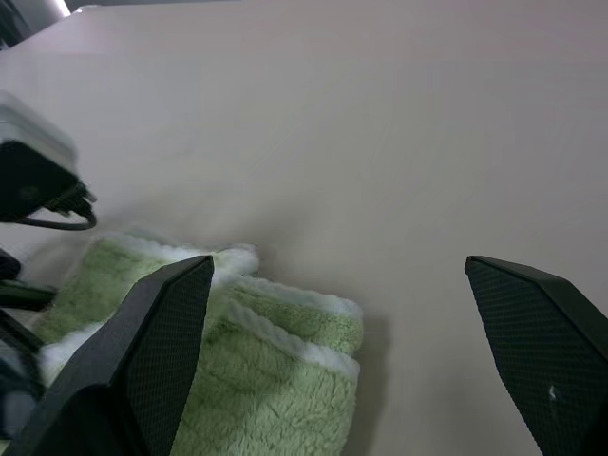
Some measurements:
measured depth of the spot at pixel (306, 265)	220 millimeters
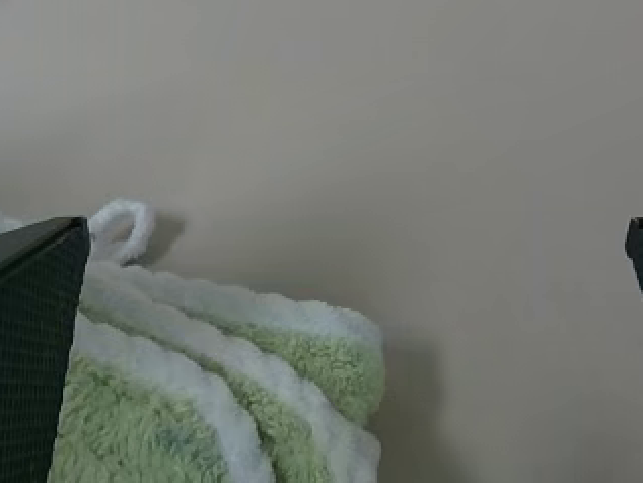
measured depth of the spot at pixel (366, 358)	176 millimeters
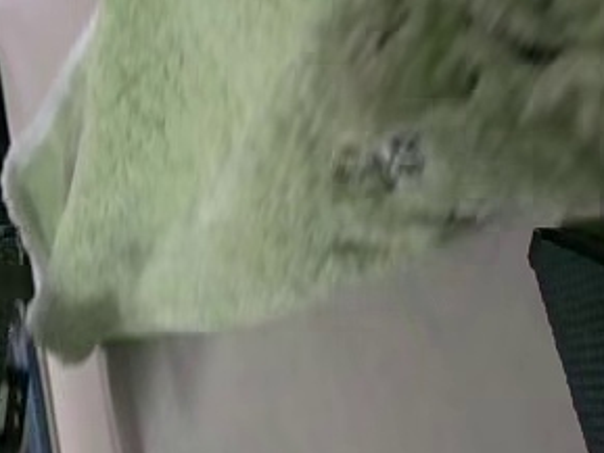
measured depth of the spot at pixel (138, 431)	336 millimeters
